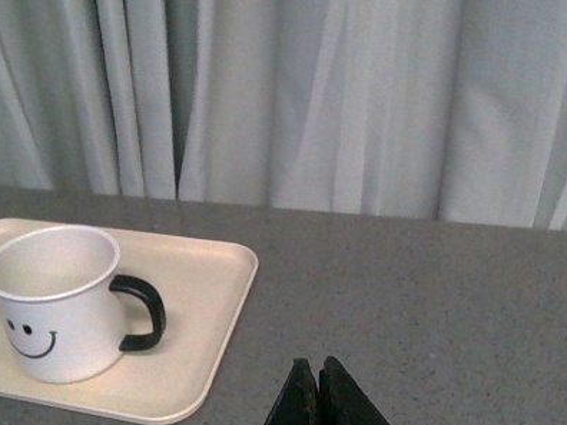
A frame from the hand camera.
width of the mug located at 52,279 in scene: 9 centimeters
